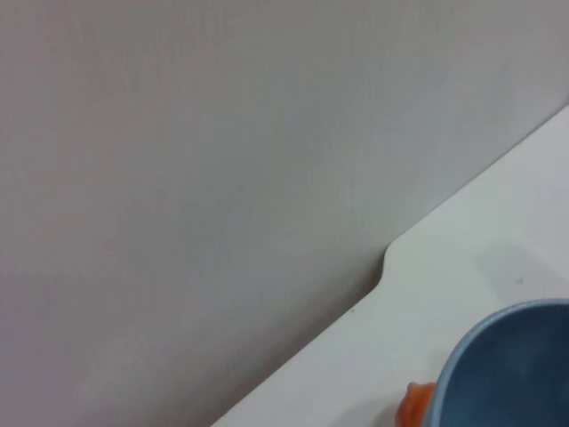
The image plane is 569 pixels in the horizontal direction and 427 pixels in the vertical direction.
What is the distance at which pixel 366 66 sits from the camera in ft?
1.095

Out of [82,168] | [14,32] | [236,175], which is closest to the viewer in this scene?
[14,32]

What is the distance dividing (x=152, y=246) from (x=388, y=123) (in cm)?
19.5

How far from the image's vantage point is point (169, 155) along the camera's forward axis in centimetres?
25.6

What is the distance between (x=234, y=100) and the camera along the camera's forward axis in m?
0.270

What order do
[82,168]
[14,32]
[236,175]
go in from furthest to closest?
[236,175] → [82,168] → [14,32]

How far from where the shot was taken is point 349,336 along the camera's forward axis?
396 millimetres

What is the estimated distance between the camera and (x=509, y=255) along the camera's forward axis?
1.502 feet

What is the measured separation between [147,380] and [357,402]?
0.135 m

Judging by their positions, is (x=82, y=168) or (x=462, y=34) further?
(x=462, y=34)

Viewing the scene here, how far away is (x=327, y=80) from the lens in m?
0.314

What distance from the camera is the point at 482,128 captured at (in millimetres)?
502

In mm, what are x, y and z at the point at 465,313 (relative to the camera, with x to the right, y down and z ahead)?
(140, 74, 410)

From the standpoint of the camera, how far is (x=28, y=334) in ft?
0.807

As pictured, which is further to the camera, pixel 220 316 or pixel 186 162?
pixel 220 316

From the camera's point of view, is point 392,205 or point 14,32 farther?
point 392,205

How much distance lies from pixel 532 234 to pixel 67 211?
1.302 ft

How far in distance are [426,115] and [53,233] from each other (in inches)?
11.40

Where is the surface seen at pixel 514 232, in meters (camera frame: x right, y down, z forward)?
(0.207, 0.015, 0.480)

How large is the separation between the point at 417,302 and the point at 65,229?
0.278m

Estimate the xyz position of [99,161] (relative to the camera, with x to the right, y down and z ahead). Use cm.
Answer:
(-7.6, -2.3, 23.2)

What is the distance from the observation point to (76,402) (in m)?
0.286

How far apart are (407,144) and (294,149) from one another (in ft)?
0.429
